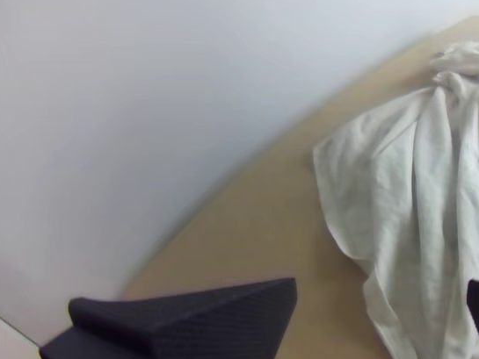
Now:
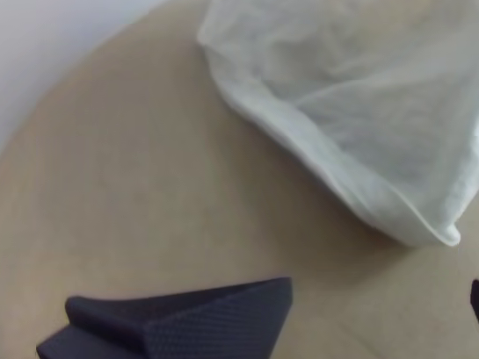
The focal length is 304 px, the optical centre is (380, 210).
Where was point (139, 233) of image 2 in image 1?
out of view
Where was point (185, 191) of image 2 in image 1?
[372, 328]
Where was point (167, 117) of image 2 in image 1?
[332, 275]
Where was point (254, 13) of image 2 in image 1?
[363, 177]
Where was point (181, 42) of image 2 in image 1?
[307, 206]
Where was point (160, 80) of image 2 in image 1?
[307, 243]
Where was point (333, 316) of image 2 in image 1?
out of view
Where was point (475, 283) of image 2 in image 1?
on the gripper
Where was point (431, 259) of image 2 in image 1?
out of view
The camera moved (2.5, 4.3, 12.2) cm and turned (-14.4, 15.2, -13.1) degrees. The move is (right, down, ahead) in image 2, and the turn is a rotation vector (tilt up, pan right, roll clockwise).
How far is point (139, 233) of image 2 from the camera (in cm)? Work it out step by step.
In image 1: out of view, so can't triangulate
Estimated depth ≈ 15.3 cm
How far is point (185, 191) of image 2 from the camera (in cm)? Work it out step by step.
In image 1: (372, 328)
Lens distortion: too large to triangulate
Estimated depth ≈ 16.8 cm
